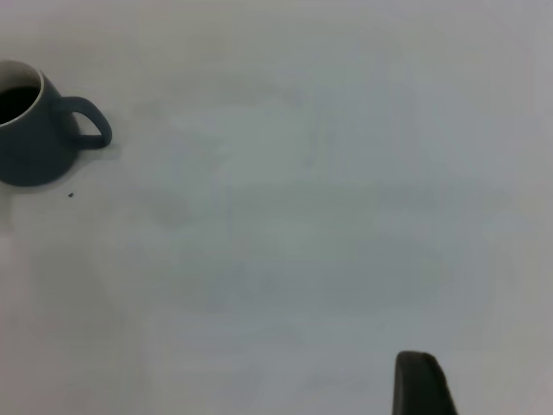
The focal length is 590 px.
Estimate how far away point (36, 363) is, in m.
0.487
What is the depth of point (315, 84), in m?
0.630
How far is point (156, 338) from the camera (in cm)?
49.6
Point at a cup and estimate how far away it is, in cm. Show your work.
Position in the image: (34, 142)
Edges: (47, 80), (47, 182)
Span in pixels = 182 - 80 = 102 px
Physical span: about 9.9 cm
Distance = focal length * physical span / span in pixels = 590 * 9.9 / 102 = 57.3 cm
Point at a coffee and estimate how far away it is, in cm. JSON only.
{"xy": [13, 103], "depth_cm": 55.7}
